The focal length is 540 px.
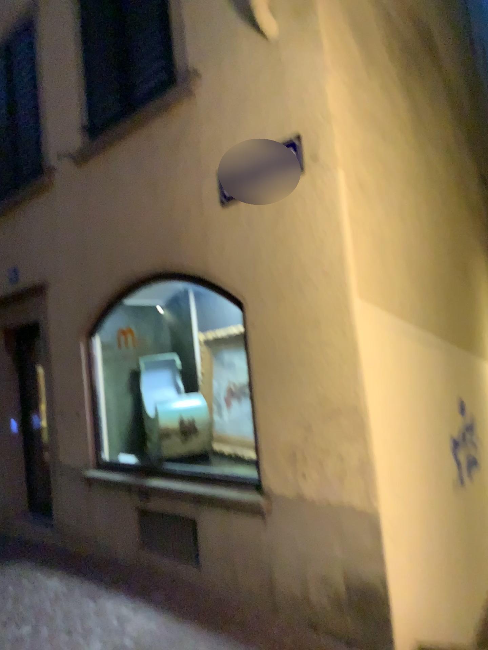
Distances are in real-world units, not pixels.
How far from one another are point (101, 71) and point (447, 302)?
10.6ft

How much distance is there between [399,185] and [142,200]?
5.89 ft

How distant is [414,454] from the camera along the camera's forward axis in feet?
10.3

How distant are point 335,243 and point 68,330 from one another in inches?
107

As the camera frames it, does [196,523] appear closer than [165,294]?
Yes

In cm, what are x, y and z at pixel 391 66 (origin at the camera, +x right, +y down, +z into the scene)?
(108, -183, 389)

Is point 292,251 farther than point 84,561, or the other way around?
point 84,561

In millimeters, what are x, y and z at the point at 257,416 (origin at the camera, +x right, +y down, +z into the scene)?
(79, 561, 3049)

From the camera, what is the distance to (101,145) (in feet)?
13.6

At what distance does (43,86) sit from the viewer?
4480 mm

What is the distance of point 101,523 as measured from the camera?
168 inches

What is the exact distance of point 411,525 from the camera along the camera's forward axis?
3102 mm

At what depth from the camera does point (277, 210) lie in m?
2.93

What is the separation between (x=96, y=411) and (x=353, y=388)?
2650mm

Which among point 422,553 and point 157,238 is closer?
point 422,553

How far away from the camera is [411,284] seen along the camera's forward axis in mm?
3609

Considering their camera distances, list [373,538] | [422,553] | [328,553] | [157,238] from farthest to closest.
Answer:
1. [157,238]
2. [422,553]
3. [328,553]
4. [373,538]

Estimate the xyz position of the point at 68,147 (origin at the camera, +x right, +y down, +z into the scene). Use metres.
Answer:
(-1.44, -1.41, 4.41)

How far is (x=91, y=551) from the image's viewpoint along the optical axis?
426cm

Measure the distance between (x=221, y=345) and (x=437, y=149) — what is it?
2383 millimetres

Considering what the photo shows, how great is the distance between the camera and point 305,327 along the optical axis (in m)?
2.81

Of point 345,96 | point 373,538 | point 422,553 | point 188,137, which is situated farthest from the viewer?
point 188,137

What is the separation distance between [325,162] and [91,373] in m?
2.76
